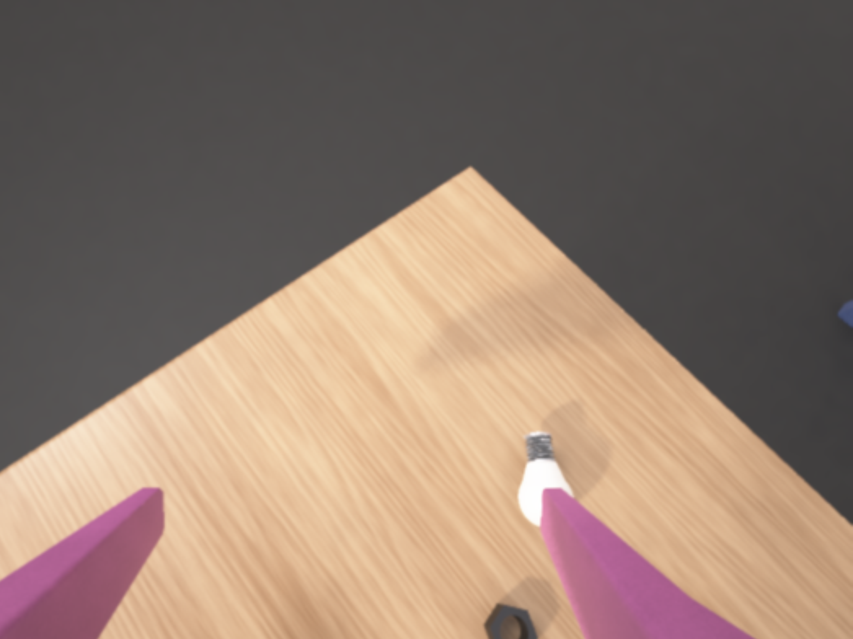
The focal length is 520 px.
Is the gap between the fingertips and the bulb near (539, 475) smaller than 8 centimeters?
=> No
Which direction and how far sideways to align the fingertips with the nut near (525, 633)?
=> It's 2.4 inches right.
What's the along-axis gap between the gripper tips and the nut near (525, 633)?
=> Close to 1.5 inches.
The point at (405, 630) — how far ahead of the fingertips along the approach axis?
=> Close to 1.6 inches.
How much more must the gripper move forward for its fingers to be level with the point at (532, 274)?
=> Around 5.3 inches to go.
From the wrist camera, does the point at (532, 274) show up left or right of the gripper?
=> Right, no doubt.
